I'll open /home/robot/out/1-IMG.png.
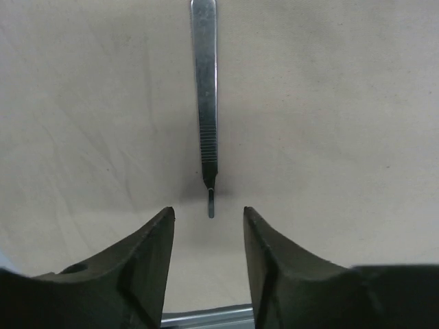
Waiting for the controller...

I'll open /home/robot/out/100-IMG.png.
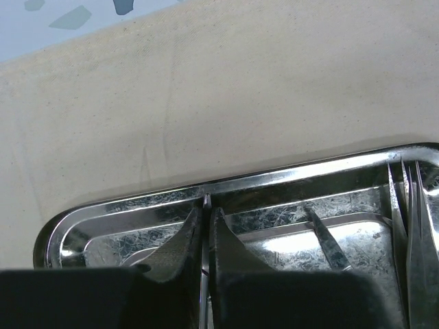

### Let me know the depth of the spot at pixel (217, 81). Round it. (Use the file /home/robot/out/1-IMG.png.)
I'd estimate 13 cm.

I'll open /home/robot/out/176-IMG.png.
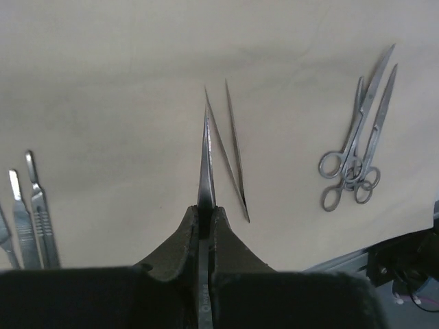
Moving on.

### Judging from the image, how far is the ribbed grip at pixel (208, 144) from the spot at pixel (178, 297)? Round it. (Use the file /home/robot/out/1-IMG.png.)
Just about 14 cm.

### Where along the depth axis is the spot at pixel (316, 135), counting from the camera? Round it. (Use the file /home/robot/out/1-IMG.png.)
The camera is 15 cm from the spot at pixel (316, 135).

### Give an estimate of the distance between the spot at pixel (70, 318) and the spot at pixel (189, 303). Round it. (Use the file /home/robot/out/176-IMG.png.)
Roughly 3 cm in a straight line.

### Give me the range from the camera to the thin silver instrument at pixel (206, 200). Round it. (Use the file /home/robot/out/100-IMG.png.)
That's 14 cm.

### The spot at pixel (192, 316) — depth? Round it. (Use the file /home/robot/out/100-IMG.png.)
I'd estimate 6 cm.

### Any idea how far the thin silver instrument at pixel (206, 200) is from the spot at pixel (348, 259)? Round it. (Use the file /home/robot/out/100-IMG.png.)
Best guess: 8 cm.

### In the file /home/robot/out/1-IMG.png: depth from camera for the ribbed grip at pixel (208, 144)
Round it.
15 cm or so.

